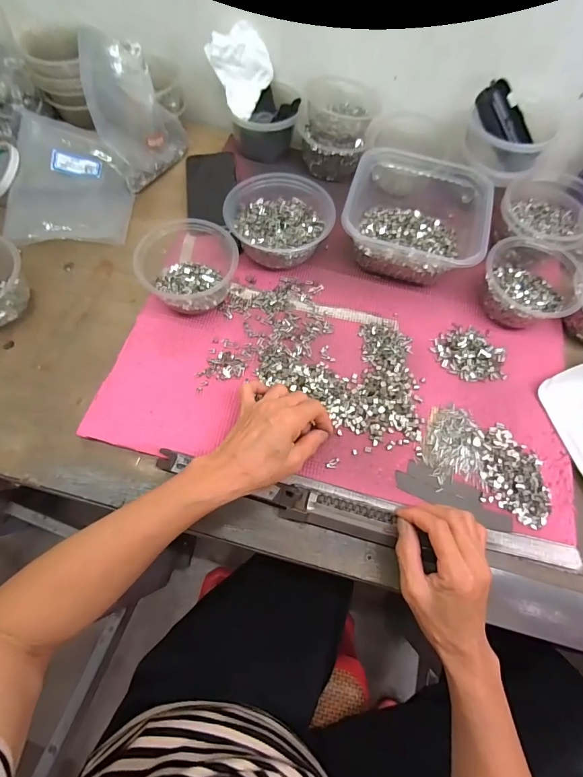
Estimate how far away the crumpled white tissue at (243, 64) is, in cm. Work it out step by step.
Opposite edges: (212, 31), (250, 118)
Physical span ≈ 13.7 cm
Apparent span = √((250 − 212)² + (118 − 31)²) = 95 px
Focal length ≈ 380 px
Distance from the camera = focal length × physical span ÷ apparent span = 380 × 13.7 ÷ 95 = 54.8 cm
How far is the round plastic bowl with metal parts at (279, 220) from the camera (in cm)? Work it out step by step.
Opposite edges: (222, 215), (336, 215)
Physical span ≈ 14.8 cm
Apparent span = 336 − 222 = 114 px
Distance from the camera = focal length × physical span ÷ apparent span = 380 × 14.8 ÷ 114 = 49.3 cm
